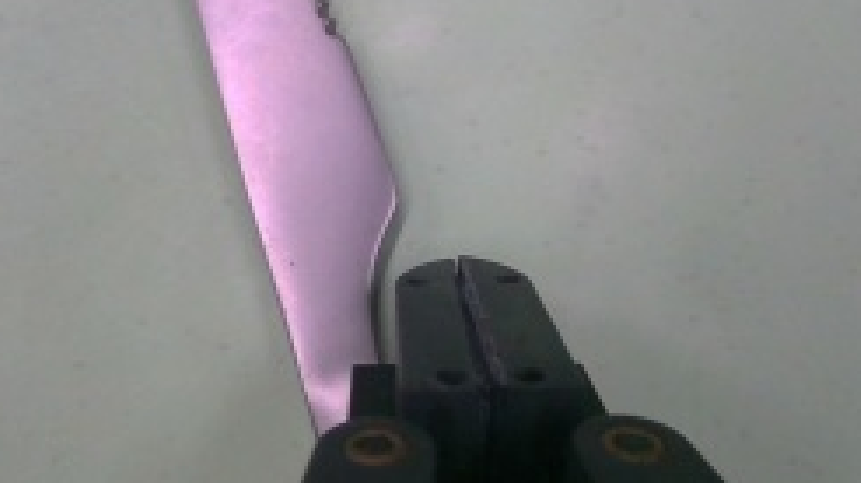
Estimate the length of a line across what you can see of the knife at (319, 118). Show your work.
True span ≈ 2.1 cm
Opposite edges: (236, 143), (367, 105)
Apparent span = √((367 - 236)² + (143 - 105)²) = 136 px
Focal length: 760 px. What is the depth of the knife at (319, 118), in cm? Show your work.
Depth = focal length × true span / apparent span = 760 × 2.1 / 136 = 11.7 cm
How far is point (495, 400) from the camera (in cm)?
7.5
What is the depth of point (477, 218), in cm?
11.6
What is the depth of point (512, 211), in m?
0.12
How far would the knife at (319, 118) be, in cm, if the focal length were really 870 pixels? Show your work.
Depth = focal length × true span / apparent span = 870 × 2.1 / 136 = 13.4 cm
